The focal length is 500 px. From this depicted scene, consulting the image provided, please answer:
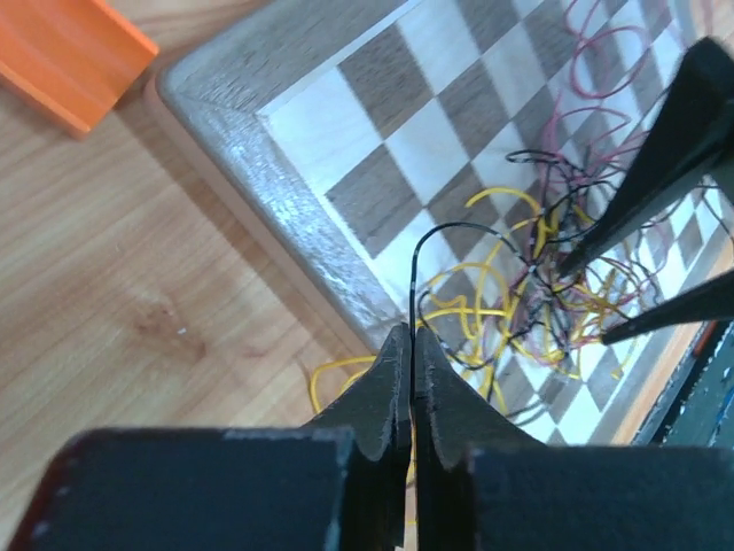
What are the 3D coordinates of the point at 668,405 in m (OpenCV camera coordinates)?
(0.253, 0.110, 0.391)

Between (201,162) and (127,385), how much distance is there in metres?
0.075

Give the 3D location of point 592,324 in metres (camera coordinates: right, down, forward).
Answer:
(0.124, 0.027, 0.261)

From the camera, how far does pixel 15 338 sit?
151 millimetres

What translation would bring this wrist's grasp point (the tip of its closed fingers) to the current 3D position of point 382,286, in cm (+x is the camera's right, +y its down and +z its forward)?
(-0.8, -1.5, 3.7)

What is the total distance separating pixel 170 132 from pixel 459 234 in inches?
4.38

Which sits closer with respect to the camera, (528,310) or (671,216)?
(528,310)

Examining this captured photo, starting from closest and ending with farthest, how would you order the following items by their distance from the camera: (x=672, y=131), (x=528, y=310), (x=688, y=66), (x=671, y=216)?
(x=688, y=66) → (x=672, y=131) → (x=528, y=310) → (x=671, y=216)

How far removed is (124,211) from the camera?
0.161m

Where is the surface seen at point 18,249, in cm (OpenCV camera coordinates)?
(-9.7, -0.7, 14.9)

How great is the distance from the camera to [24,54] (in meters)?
0.132

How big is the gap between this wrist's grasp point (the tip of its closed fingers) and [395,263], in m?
0.046

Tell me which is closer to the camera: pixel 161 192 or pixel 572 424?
pixel 161 192

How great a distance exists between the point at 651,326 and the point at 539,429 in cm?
8.3

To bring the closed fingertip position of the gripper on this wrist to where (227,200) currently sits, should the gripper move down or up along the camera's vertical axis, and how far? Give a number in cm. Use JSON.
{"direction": "up", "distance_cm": 4.4}

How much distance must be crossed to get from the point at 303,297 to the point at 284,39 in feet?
0.293

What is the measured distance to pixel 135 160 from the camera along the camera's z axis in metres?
0.162

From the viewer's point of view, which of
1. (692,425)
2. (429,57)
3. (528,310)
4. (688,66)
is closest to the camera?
(688,66)

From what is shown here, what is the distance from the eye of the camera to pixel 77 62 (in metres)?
0.140

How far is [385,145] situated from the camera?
18.1 centimetres

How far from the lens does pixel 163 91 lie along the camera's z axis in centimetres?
14.4

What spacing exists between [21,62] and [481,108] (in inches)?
5.96

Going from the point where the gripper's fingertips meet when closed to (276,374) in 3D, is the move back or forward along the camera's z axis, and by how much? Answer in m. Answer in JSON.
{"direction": "forward", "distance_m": 0.046}

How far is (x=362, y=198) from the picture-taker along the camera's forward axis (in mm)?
178

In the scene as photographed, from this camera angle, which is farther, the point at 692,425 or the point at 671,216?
the point at 692,425

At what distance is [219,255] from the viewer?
0.585ft

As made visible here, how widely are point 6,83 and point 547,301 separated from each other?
0.709ft
